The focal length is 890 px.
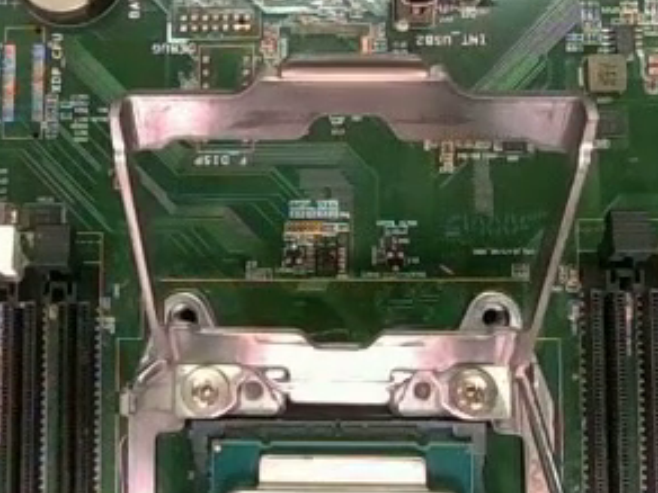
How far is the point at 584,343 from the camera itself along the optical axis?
0.162 m

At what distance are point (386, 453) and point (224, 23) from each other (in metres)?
0.083

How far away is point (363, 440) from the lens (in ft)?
0.518

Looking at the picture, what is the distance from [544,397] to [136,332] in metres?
0.074

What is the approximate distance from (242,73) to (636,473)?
100 millimetres

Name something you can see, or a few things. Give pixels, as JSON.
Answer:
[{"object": "cpu cover", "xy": [352, 91]}]

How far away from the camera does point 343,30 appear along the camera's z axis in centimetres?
16.5

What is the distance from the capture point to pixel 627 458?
161 mm

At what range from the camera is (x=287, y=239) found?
6.46 inches

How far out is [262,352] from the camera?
15.8cm

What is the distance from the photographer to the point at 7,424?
0.161 metres

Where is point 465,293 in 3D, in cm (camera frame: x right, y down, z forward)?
(2.4, 0.8, 16.4)

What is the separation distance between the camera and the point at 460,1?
0.539ft

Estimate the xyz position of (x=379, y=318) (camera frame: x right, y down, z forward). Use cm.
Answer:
(0.9, 1.3, 16.4)

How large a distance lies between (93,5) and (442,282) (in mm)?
82
